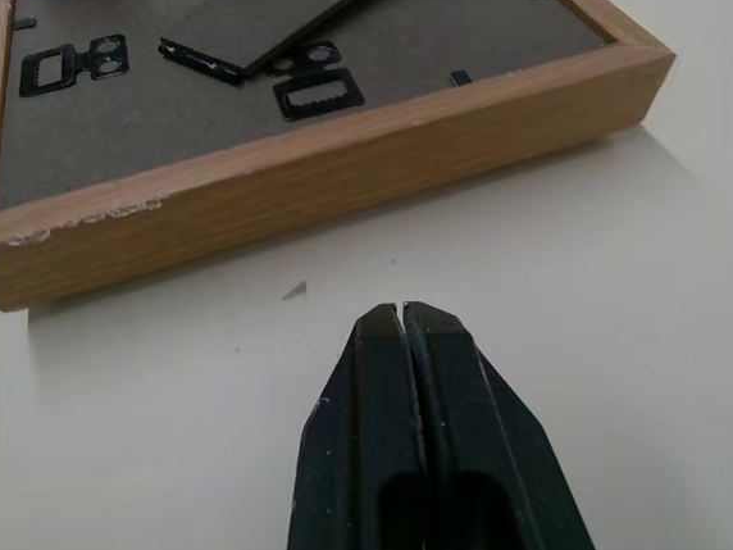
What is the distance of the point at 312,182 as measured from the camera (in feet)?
0.381

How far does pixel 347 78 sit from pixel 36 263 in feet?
0.280

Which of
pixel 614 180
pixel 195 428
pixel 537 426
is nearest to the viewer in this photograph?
pixel 537 426

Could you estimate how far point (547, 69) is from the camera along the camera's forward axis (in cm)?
12.4

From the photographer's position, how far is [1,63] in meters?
0.140

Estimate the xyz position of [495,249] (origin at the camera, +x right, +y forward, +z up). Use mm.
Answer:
(32, 126, 6)

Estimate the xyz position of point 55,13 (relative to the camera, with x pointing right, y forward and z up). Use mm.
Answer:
(-101, 159, 85)

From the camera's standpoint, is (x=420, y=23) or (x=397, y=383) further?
(x=420, y=23)

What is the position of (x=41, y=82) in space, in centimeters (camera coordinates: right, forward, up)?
(-9.1, 13.6, 5.4)

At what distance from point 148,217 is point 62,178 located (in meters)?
0.026

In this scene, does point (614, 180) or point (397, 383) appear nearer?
point (397, 383)

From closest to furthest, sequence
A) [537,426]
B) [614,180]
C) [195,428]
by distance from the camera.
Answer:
1. [537,426]
2. [195,428]
3. [614,180]

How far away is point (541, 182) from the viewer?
138 mm

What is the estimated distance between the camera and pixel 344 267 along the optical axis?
12.3 cm

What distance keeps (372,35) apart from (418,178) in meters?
0.047

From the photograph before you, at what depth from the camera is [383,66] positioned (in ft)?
0.435

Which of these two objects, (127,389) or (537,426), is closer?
(537,426)

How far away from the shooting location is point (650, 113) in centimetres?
15.4

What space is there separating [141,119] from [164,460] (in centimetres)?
8.2

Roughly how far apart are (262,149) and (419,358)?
0.204 ft

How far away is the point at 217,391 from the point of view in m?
0.106

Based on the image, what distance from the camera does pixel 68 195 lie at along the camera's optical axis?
4.14 inches

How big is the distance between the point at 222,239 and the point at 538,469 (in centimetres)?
8.6
